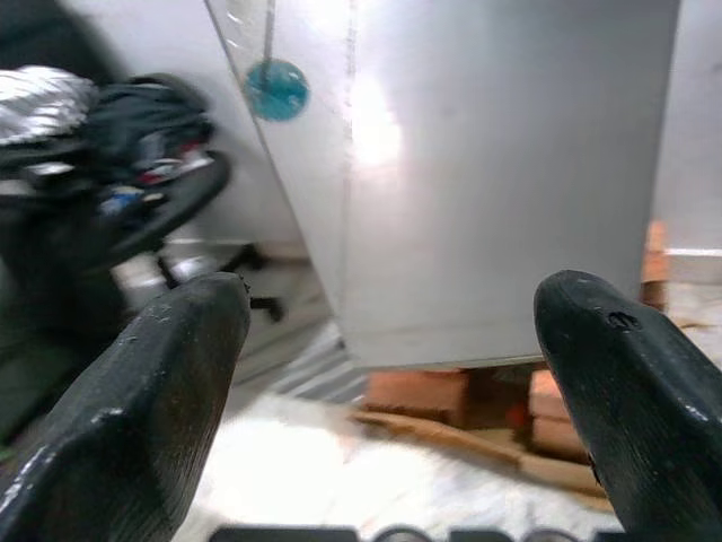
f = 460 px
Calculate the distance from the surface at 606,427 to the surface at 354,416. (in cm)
Around 91.5 cm, point to point.
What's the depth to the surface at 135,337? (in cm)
Maybe 7.0 cm.
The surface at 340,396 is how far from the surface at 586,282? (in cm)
About 99.0 cm, straight-line.
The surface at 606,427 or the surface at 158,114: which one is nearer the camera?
The surface at 606,427, by the look of it.
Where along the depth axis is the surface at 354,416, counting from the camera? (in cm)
Its depth is about 94.7 cm.
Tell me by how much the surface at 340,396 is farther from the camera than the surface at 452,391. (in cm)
It's 13.9 cm deeper.
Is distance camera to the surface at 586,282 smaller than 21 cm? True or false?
true
